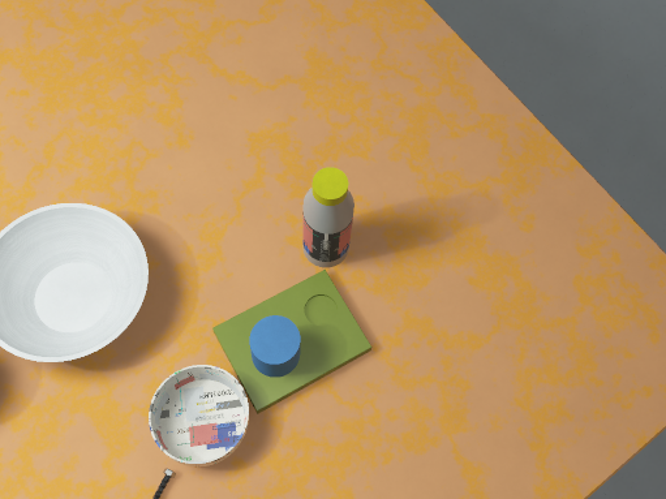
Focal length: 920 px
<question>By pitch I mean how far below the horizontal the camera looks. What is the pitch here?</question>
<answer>67°</answer>
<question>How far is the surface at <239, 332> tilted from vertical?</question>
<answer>90°</answer>
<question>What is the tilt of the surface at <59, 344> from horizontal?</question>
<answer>49°</answer>
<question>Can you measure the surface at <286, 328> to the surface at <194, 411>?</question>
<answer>0.11 m</answer>
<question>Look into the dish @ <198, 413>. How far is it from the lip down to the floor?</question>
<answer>0.03 m</answer>
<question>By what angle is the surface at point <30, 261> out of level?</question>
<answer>48°</answer>
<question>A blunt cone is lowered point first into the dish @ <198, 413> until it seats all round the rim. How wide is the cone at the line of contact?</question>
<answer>0.08 m</answer>
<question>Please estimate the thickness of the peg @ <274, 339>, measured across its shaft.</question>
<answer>0.04 m</answer>
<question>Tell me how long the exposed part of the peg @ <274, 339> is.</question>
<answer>0.04 m</answer>
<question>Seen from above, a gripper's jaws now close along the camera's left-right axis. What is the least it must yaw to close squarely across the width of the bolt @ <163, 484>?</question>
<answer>21°</answer>
